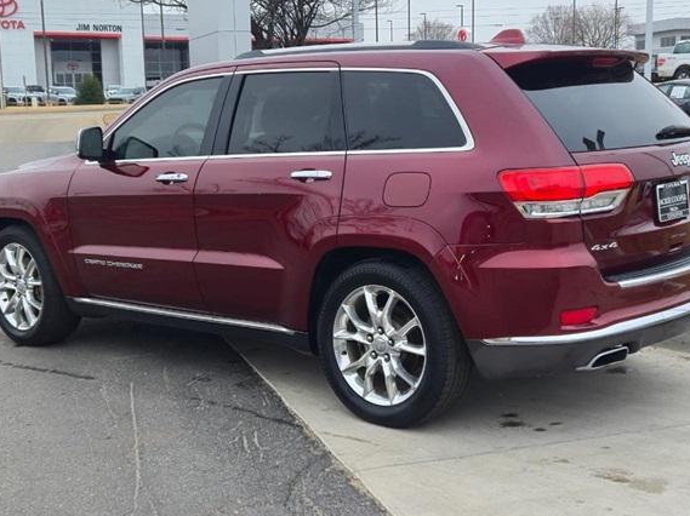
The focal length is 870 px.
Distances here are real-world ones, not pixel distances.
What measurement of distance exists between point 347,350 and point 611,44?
253 feet

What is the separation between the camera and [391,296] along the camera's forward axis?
167 inches

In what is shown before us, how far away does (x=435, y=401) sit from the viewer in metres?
4.16

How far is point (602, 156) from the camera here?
392 centimetres

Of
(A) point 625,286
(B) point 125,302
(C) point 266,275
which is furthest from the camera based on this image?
(B) point 125,302

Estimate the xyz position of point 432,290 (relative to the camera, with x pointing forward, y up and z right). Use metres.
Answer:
(4.11, -0.15, 0.41)

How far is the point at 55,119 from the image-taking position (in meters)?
28.5

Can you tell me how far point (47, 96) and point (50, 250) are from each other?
6703cm

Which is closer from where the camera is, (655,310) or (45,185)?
(655,310)

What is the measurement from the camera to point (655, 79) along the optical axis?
3678 cm

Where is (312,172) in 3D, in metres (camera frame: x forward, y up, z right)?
(4.47, 0.44, -0.17)

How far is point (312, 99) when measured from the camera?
4.73 metres

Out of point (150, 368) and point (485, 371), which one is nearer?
point (485, 371)

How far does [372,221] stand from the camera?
13.8ft

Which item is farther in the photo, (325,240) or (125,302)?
(125,302)

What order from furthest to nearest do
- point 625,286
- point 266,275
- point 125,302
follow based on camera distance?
point 125,302 > point 266,275 > point 625,286

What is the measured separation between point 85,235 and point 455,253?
2781mm

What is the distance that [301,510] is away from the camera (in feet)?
11.7

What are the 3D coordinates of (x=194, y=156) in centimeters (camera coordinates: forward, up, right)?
(511, 59, -88)

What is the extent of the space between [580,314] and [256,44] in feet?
96.5

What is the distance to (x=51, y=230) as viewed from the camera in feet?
19.1

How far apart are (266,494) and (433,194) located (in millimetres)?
1534

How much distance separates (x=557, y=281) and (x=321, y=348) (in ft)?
4.49
